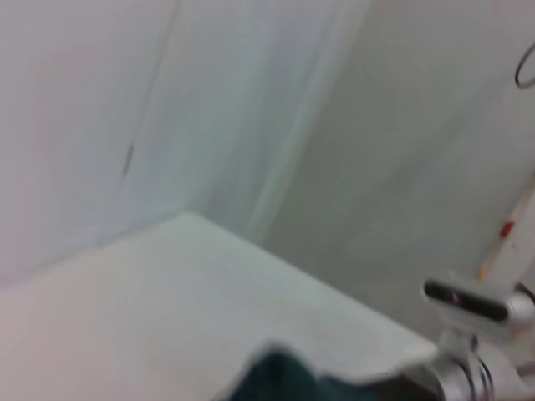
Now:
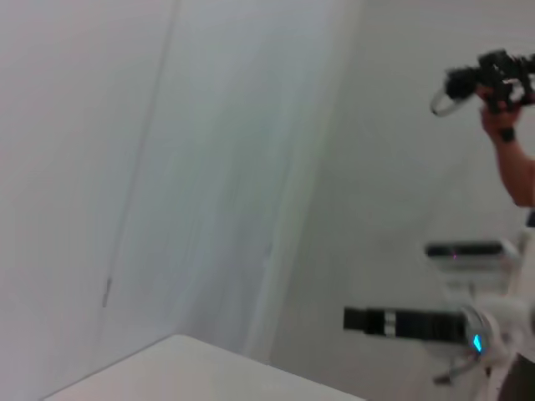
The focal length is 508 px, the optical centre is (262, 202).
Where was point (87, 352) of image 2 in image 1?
[102, 234]
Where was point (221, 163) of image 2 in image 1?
[258, 49]
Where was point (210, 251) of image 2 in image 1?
[231, 143]
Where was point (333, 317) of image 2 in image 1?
[334, 218]
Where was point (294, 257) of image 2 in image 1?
[306, 155]
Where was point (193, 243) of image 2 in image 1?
[216, 134]
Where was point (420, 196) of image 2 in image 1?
[449, 111]
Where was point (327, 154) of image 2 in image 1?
[360, 49]
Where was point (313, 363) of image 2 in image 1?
[307, 259]
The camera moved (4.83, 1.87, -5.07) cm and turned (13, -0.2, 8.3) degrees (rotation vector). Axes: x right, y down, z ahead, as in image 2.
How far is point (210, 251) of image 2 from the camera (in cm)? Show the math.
Same point in image 1: (231, 143)
Lens distortion: small
With the camera's turn undone = (231, 143) rotated by (-13, 0.2, -8.3) degrees = (233, 263)
Parallax in x = 233 - 210 = 23 px
Pixels from centre = 233 - 262 = -29 px
Depth = (focal length * move right - pixels from centre * move ahead) / parallax = (508 * 4.83 - (-29) * (-5.07)) / 23 = (2453.64 - 147.03) / 23 = 2306.61 / 23 = 100.3 cm
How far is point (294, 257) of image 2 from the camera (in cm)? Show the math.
Same point in image 1: (306, 155)
Lens distortion: small
With the camera's turn undone = (306, 155) rotated by (-13, 0.2, -8.3) degrees = (309, 264)
Parallax in x = 309 - 294 = 15 px
Pixels from centre = 309 - 262 = 47 px
Depth = (focal length * move right - pixels from centre * move ahead) / parallax = (508 * 4.83 - 47 * (-5.07)) / 15 = (2453.64 - (-238.29)) / 15 = 2691.93 / 15 = 179.5 cm
